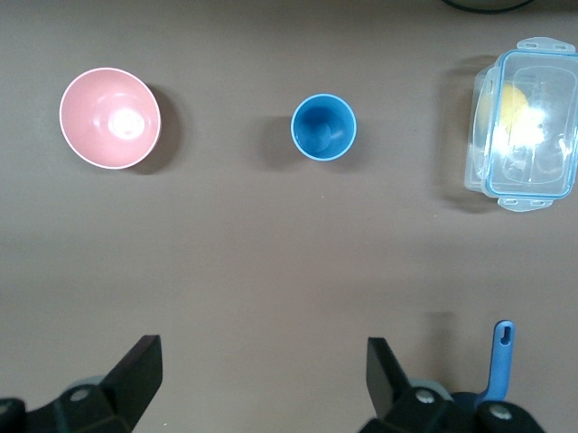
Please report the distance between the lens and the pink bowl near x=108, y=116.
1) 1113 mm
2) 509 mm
2) 509 mm
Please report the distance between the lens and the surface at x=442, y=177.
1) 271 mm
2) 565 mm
2) 565 mm
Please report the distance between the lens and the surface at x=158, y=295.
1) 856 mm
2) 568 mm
2) 568 mm
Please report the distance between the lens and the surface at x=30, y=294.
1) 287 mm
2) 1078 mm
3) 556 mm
3) 556 mm
